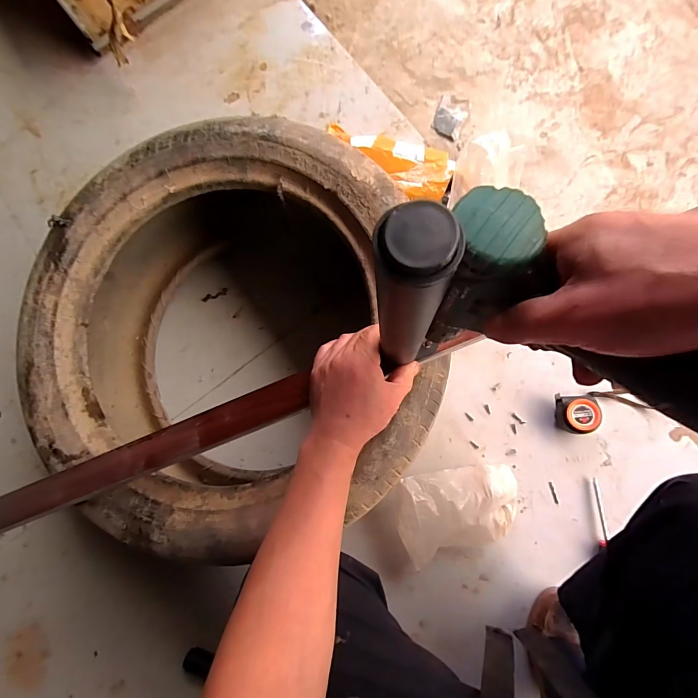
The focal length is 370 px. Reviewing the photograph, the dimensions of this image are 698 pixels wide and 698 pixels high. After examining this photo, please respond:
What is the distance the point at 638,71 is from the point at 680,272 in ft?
3.44

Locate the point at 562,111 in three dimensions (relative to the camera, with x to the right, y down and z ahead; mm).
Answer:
(458, -505, 869)

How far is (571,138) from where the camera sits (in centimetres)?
84.8

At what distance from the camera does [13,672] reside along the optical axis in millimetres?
629

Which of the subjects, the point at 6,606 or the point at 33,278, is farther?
the point at 6,606

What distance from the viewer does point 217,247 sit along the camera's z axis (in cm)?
73.0

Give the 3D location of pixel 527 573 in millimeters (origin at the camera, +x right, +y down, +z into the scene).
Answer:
(294, 375, 586)

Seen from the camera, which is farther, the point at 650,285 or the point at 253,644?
the point at 253,644

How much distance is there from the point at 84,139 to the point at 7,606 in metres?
1.00

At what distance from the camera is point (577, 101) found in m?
0.88

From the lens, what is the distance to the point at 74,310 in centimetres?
53.4

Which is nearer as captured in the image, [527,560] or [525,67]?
[527,560]

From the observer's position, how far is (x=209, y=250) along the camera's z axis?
728mm

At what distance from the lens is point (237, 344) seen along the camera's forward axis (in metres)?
0.74

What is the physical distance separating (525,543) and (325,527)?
472 mm

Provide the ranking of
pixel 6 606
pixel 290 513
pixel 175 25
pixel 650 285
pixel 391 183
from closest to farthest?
pixel 650 285, pixel 290 513, pixel 391 183, pixel 6 606, pixel 175 25

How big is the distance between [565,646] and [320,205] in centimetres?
74.5

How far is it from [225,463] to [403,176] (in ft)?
2.00

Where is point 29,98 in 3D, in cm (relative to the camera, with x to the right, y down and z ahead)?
(-74.7, -57.5, 88.3)

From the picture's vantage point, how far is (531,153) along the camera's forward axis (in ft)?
2.76

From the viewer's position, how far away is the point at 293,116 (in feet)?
2.64

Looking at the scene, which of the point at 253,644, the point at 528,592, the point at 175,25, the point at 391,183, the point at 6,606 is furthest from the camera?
the point at 175,25

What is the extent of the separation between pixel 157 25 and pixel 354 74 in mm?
482
